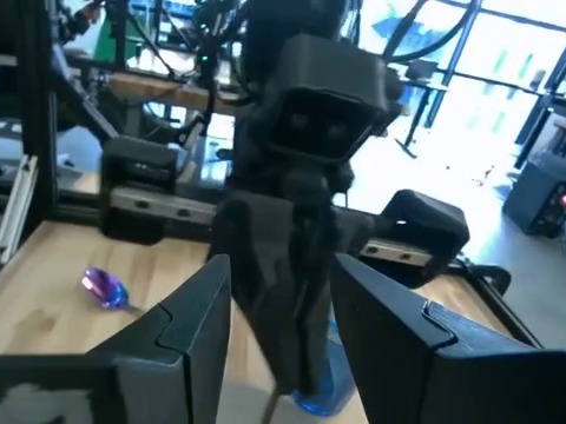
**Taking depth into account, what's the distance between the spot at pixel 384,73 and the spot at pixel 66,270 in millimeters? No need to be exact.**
About 479 mm apart.

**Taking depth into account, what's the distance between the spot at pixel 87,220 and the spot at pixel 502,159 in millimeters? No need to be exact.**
About 4618 mm apart.

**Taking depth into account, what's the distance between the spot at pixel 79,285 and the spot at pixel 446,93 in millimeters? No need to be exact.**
About 4773 mm apart.

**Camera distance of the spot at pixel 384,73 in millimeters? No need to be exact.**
Looks like 174 mm.

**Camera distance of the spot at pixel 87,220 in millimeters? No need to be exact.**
I'd say 577 mm.

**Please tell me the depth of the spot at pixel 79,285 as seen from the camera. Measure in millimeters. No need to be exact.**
About 469 mm from the camera.

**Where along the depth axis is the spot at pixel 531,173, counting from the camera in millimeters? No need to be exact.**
It's about 3195 mm away.

